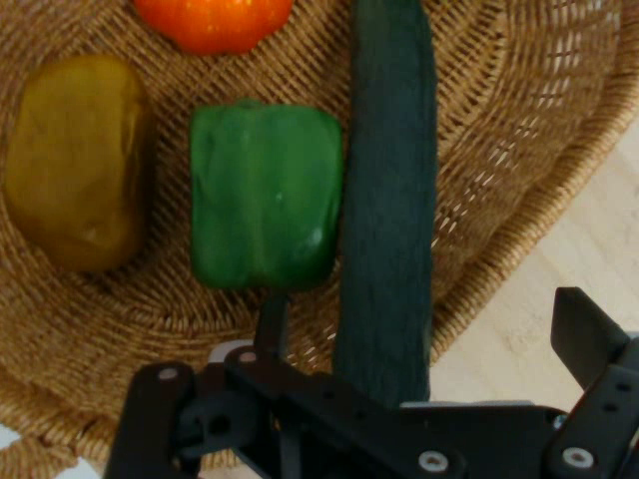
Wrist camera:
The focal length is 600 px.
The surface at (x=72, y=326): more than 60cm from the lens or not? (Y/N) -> N
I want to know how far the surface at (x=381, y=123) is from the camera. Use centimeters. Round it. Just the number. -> 25
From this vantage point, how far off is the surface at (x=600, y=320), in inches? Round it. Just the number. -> 6
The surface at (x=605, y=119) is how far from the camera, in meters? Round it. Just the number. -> 0.26
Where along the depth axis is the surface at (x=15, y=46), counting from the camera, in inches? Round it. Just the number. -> 11
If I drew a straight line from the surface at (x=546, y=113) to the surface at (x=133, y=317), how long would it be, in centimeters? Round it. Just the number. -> 22
